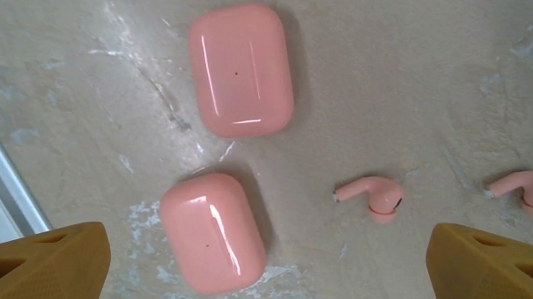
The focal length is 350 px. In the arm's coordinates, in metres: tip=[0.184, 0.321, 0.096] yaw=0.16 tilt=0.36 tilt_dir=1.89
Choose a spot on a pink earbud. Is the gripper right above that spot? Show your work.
Pink earbud: pixel (385, 191)
Where the gripper would land: (278, 161)
Error right in the image ≈ 0.051 m
Error up in the image ≈ -0.010 m
Image right, in the arm's axes = (cos(yaw), sin(yaw)) = (cos(0.16), sin(0.16)) = (0.987, 0.159)
Image up, in the arm's axes = (-sin(yaw), cos(yaw)) = (-0.159, 0.987)
Move = error right × image right + error up × image up = 0.051 × (0.987, 0.159) + (-0.010) × (-0.159, 0.987) = (0.052, -0.002) m
Goal = tip + move = (0.184, 0.321) + (0.052, -0.002) = (0.236, 0.319) m
Distance to move = √(0.052² + (-0.002)²) = 0.052 m
Lined up (within 0.02 m)? 0.052 ≥ 0.02, so no
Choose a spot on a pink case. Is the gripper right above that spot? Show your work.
Pink case: pixel (236, 41)
Where the gripper would land: (278, 161)
Error right in the image ≈ -0.018 m
Error up in the image ≈ 0.059 m
Image right, in the arm's axes = (cos(yaw), sin(yaw)) = (cos(0.16), sin(0.16)) = (0.987, 0.159)
Image up, in the arm's axes = (-sin(yaw), cos(yaw)) = (-0.159, 0.987)
Move = error right × image right + error up × image up = -0.018 × (0.987, 0.159) + 0.059 × (-0.159, 0.987) = (-0.027, 0.055) m
Goal = tip + move = (0.184, 0.321) + (-0.027, 0.055) = (0.157, 0.376) m
Distance to move = √((-0.027)² + 0.055²) = 0.061 m
Lined up (within 0.02 m)? 0.061 ≥ 0.02, so no
